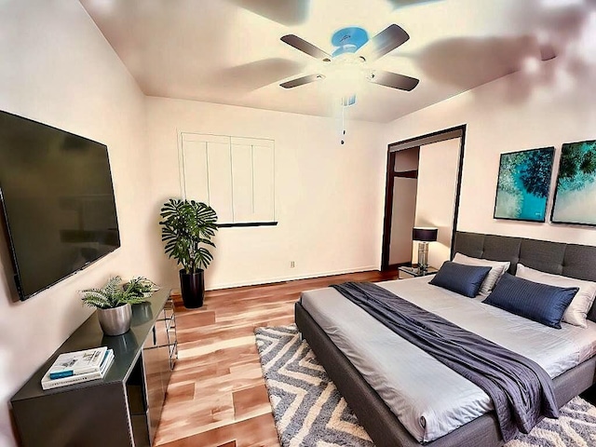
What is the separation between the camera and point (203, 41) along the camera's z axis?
2.03 metres

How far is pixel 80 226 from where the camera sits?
1.50 meters

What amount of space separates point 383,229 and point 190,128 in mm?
3606

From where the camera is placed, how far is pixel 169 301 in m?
2.27

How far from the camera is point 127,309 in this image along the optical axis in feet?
5.00

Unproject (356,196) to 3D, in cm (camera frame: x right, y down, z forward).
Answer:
(105, -48, 452)

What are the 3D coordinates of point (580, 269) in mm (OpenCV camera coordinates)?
(2291, 374, 2023)

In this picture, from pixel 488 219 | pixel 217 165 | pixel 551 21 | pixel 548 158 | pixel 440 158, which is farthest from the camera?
pixel 440 158

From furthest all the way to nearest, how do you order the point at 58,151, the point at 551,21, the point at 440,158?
the point at 440,158 → the point at 551,21 → the point at 58,151

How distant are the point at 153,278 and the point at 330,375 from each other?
2609 millimetres

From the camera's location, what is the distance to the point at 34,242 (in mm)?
1132

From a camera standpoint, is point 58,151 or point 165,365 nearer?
point 58,151

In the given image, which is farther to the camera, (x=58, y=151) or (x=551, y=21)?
(x=551, y=21)

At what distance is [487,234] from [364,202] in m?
2.06

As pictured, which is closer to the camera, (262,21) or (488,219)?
(262,21)

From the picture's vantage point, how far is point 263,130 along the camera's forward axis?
3.77m

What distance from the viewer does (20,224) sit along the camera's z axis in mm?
1056

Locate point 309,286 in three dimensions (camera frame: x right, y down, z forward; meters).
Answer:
(0.19, 1.00, 3.98)

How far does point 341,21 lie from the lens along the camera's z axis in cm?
178

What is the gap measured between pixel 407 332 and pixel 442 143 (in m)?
3.70

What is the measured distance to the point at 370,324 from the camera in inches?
73.8

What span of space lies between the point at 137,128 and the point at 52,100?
1.59 m

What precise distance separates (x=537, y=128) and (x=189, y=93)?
3768 millimetres
